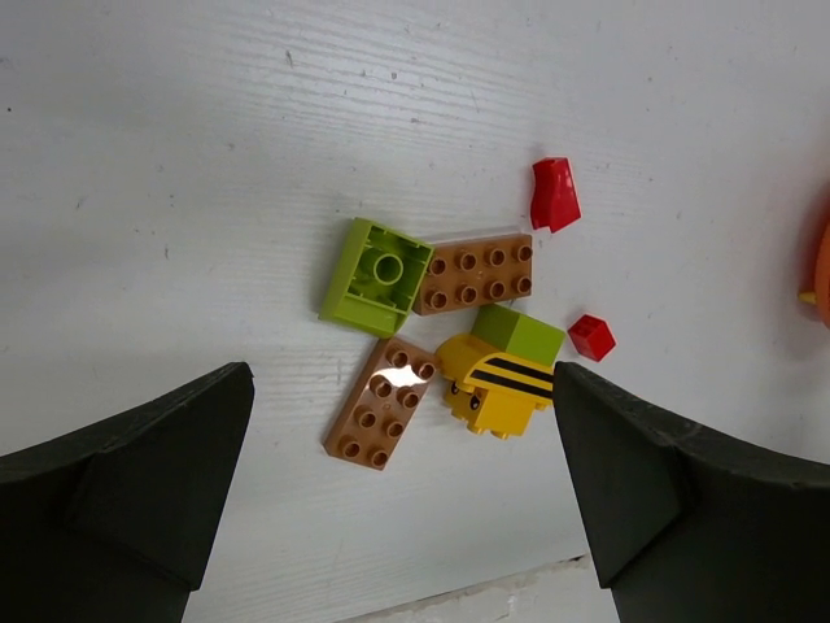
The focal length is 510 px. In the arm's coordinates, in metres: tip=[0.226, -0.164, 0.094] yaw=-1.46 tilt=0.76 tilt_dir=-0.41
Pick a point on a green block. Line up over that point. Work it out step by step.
Green block: at (381, 266)
Going straight down, the gripper lands at: (331, 320)
Offset right in the image ≈ 0.024 m
Offset up in the image ≈ 0.022 m
Image right, in the arm's axes = (cos(yaw), sin(yaw)) = (cos(-1.46), sin(-1.46)) = (0.111, -0.994)
Image up, in the arm's axes = (-sin(yaw), cos(yaw)) = (0.994, 0.111)
Move = offset right · image right + offset up · image up = 0.024 · (0.111, -0.994) + 0.022 · (0.994, 0.111) = (0.025, -0.021) m
Target = tip + move = (0.226, -0.164) + (0.025, -0.021) = (0.251, -0.185) m
Length of the move = √(0.025² + (-0.021)²) = 0.033 m
Lined up already (within 0.02 m)? 0.033 ≥ 0.02, so no
